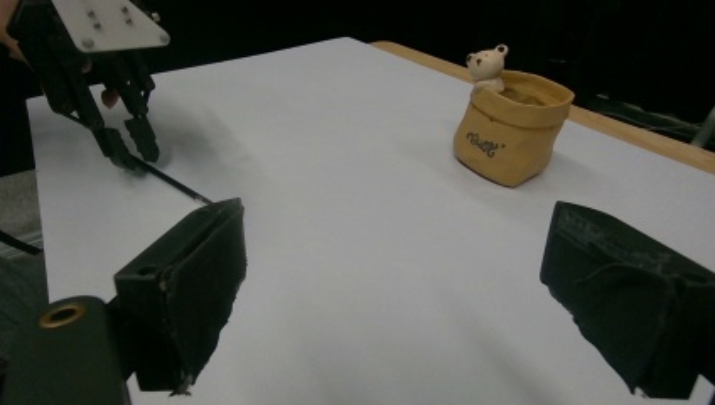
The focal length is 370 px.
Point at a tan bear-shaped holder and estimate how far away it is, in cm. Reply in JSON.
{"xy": [513, 122], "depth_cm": 28.4}
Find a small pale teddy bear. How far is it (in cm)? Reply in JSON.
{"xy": [484, 61], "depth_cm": 28.8}
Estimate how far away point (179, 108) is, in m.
0.442
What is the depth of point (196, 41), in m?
1.005
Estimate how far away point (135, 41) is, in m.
0.255
